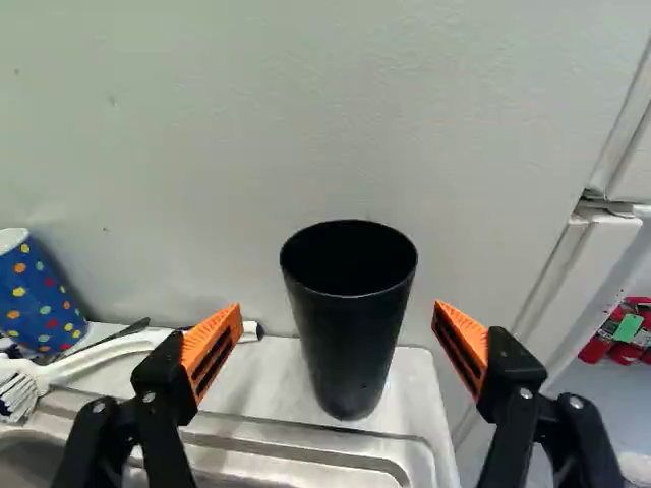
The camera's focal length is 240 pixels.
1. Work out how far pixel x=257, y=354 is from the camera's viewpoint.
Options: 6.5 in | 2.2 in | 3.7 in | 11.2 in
11.2 in
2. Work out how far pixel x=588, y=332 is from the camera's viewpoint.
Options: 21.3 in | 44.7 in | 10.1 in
10.1 in
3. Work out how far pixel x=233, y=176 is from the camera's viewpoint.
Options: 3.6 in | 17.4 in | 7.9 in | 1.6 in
7.9 in
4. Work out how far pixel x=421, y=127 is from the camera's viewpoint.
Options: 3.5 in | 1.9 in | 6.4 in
6.4 in
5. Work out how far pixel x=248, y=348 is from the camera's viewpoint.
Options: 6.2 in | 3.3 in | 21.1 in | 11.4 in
11.4 in
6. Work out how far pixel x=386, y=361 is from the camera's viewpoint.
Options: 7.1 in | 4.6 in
7.1 in
